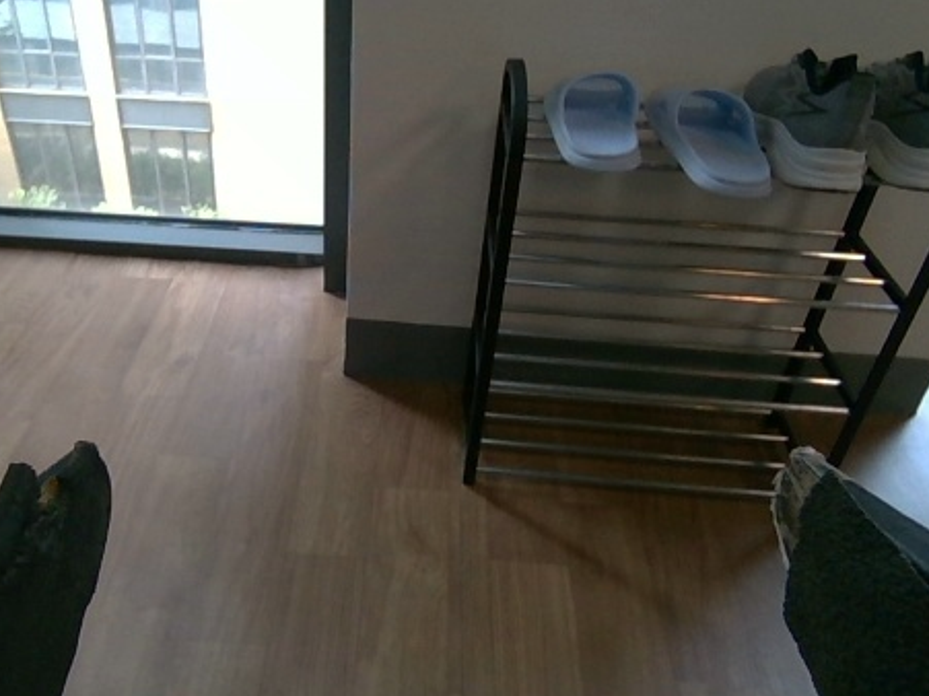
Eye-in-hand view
Could you tell me whether the shoe seen at (812, 103) would fit into a gap 5 centimeters wide? No.
